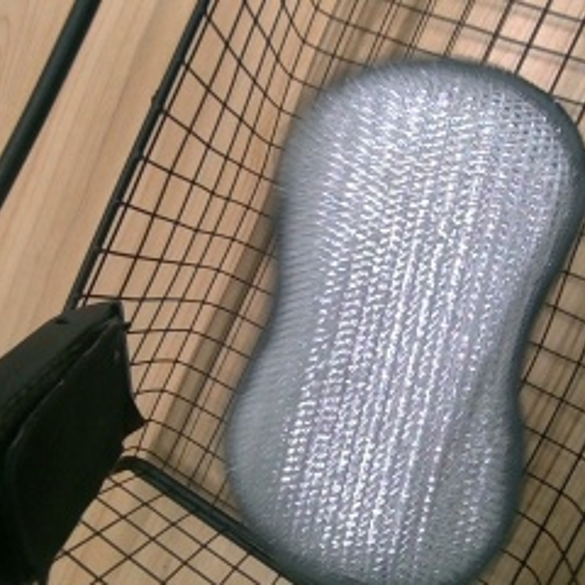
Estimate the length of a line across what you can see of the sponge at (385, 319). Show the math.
True span ≈ 7.7 cm
Edges: (279, 295), (523, 352)
Apparent span = sqrt((523 - 279)^2 + (352 - 295)^2) = 251 px
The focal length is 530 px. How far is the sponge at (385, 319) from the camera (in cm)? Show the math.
Depth = focal length * true span / apparent span = 530 * 7.7 / 251 = 16.3 cm
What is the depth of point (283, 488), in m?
0.169
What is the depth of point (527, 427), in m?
0.174
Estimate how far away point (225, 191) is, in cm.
21.1
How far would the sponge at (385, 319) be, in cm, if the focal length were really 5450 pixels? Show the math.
Depth = focal length * true span / apparent span = 5450 * 7.7 / 251 = 167.2 cm
